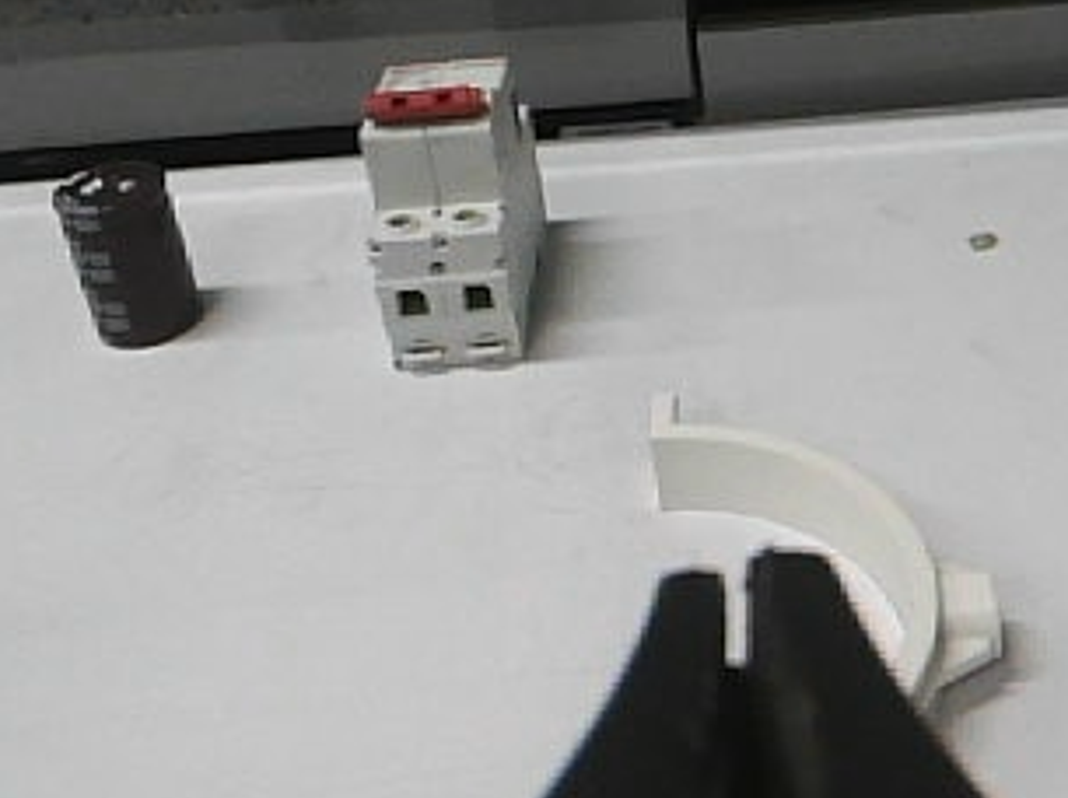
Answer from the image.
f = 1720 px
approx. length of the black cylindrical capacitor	5.2 cm.
